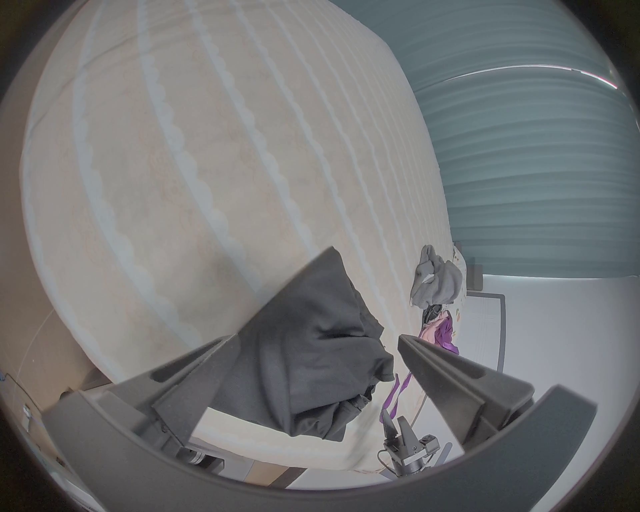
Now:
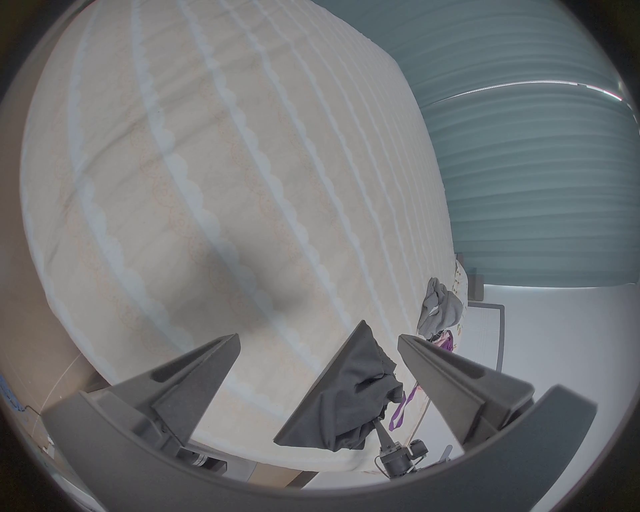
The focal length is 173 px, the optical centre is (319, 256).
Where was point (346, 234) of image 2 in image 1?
[306, 137]
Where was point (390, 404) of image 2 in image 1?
[379, 385]
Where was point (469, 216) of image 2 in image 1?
[467, 201]
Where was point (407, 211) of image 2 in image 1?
[391, 158]
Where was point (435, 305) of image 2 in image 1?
[430, 273]
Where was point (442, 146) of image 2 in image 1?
[438, 129]
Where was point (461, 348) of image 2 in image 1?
[460, 337]
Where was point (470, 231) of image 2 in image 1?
[468, 217]
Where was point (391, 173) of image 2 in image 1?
[370, 115]
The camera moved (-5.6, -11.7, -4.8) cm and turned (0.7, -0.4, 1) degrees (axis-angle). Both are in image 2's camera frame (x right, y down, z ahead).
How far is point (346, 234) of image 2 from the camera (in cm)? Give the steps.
Match in image 1: (306, 137)
Lens distortion: too large to triangulate
Depth ≈ 24.3 cm
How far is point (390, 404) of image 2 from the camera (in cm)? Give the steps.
Match in image 1: (379, 385)
Lens distortion: too large to triangulate
Depth ≈ 39.3 cm
